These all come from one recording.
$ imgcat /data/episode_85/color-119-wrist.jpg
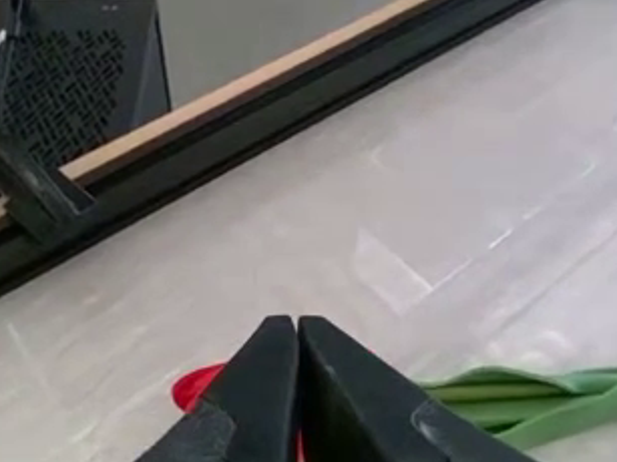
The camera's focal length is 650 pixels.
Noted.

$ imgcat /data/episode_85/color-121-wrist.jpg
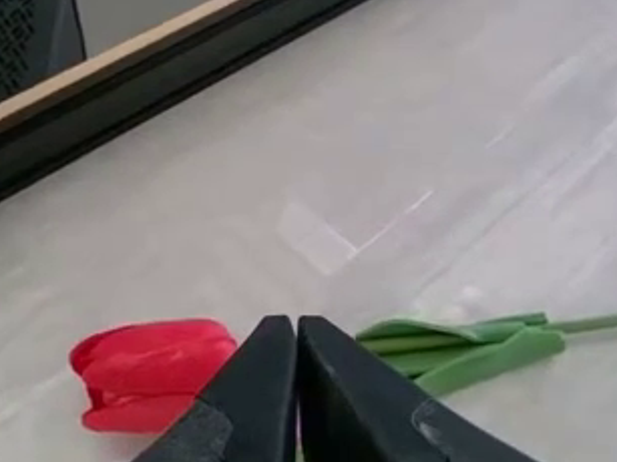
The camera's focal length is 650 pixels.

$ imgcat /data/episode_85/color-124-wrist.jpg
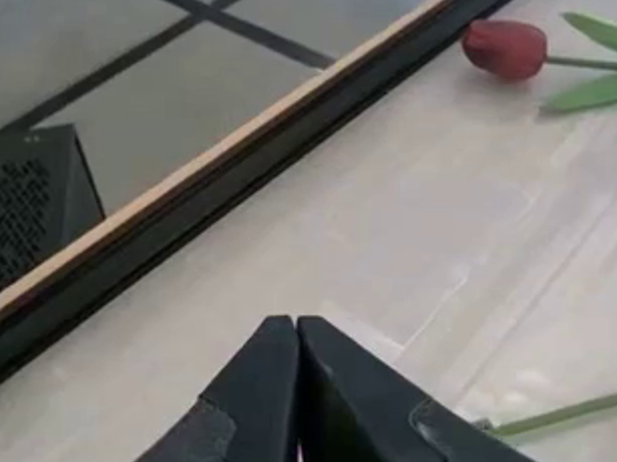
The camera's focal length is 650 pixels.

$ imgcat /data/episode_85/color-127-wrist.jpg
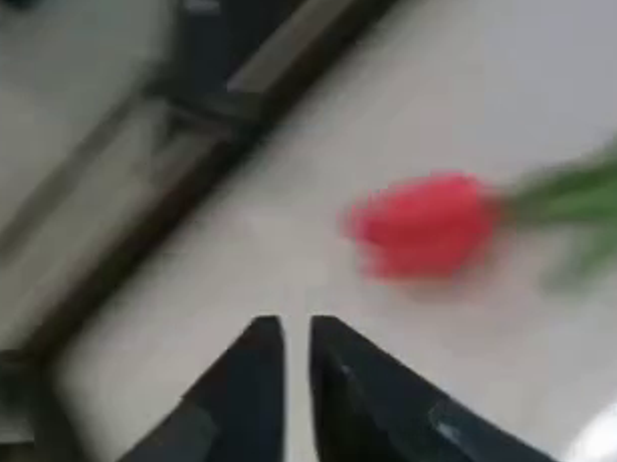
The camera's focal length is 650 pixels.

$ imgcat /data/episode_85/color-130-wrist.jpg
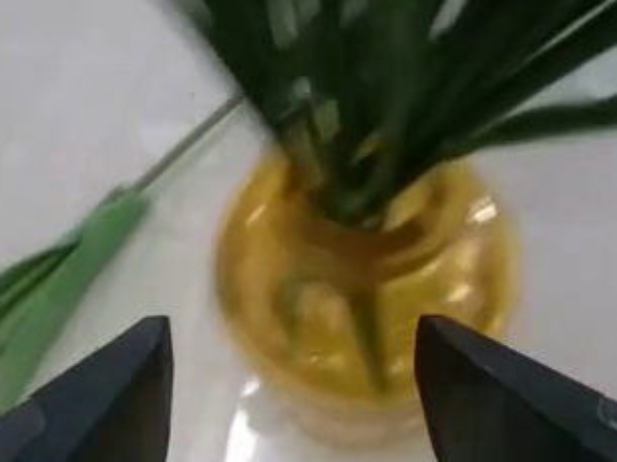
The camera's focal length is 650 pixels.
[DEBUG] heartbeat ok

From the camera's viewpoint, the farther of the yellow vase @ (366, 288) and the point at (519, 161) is the point at (519, 161).
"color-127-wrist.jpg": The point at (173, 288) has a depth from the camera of 28.9 centimetres.
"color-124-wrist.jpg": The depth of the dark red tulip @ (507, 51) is 38.9 centimetres.
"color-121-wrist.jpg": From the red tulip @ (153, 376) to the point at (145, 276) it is 5.0 centimetres.
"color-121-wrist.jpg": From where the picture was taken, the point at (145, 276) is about 21.8 centimetres away.
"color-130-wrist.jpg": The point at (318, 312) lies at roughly 12.5 centimetres from the camera.
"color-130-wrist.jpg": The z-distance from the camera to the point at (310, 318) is 12.6 centimetres.
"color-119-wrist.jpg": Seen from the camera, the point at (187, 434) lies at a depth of 6.6 centimetres.
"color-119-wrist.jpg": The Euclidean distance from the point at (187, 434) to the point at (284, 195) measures 18.7 centimetres.
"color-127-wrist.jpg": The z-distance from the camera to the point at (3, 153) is 199.0 centimetres.
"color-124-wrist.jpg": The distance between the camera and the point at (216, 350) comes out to 27.8 centimetres.
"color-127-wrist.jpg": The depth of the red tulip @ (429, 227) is 21.9 centimetres.
